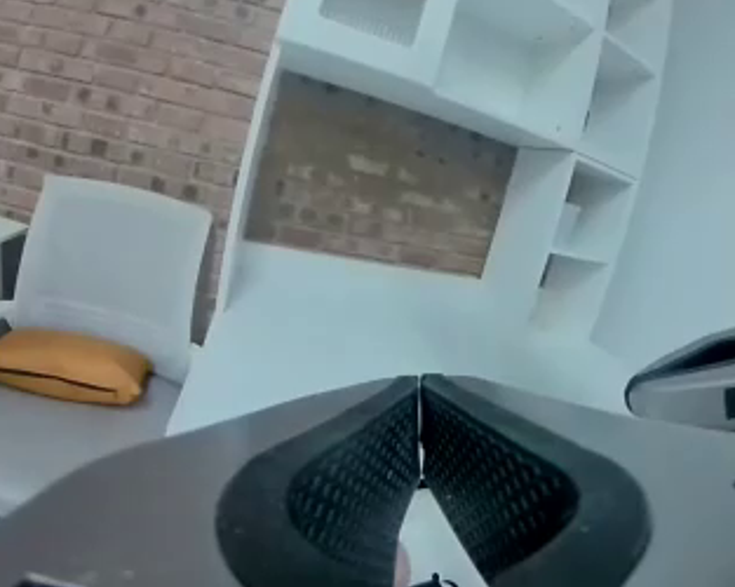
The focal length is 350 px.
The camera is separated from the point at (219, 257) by 0.909 meters.
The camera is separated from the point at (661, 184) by 0.927 meters.
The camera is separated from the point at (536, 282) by 0.814 meters.
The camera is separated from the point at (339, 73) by 0.628 meters.
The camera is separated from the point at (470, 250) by 1.087 meters.
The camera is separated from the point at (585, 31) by 0.612 meters.
